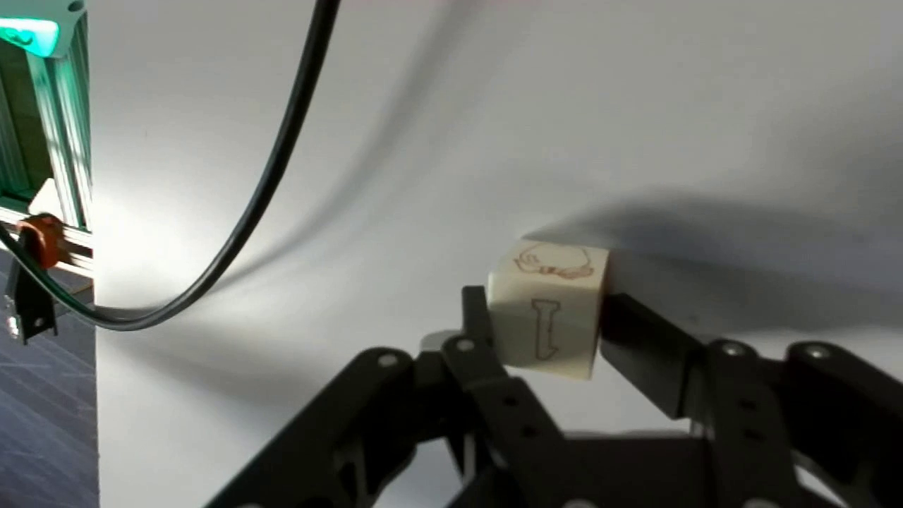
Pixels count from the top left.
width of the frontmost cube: 0.031 m
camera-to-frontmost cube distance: 0.143 m
